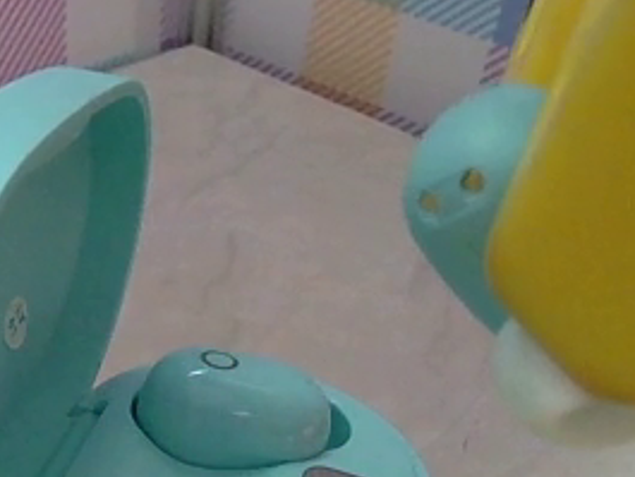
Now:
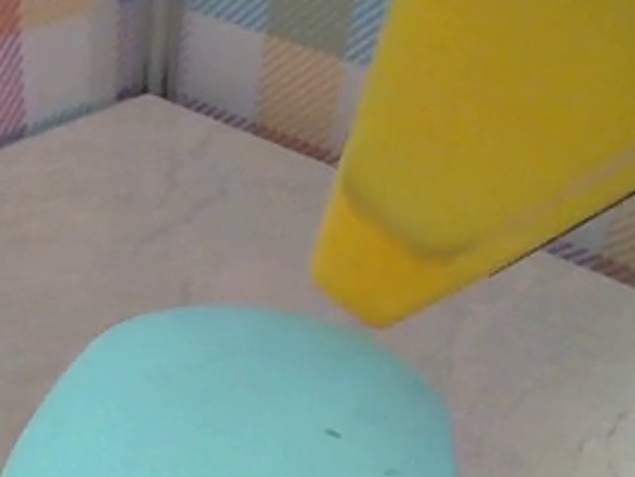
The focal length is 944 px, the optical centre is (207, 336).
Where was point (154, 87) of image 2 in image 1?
[199, 38]
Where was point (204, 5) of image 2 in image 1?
out of view
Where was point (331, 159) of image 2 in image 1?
[382, 116]
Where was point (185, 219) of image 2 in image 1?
[232, 171]
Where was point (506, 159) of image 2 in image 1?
moved
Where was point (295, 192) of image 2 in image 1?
[346, 148]
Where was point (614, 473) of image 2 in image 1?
out of view
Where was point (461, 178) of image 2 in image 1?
moved
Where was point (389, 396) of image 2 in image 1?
moved
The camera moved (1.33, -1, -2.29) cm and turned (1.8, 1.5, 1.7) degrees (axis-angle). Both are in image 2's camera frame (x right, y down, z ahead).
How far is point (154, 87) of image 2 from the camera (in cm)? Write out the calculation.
Match in image 1: (199, 38)
Lens distortion: small
With the camera's turn undone = (199, 38) rotated by (-1.8, -1.5, -1.7) degrees = (166, 71)
Disparity in y = 71 - 87 = -16 px
Pixels from centre = 71 - 336 = -265 px
Depth = (focal length * move down - pixels from centre * move ahead) / disparity = (944 * (-1) - (-265) * (-2.29)) / (-16) = (-944 - 606.85) / (-16) = -1550.85 / (-16) = 96.9 cm
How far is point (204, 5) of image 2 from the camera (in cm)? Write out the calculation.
Match in image 1: out of view, so can't triangulate
Estimated depth ~ 91.7 cm
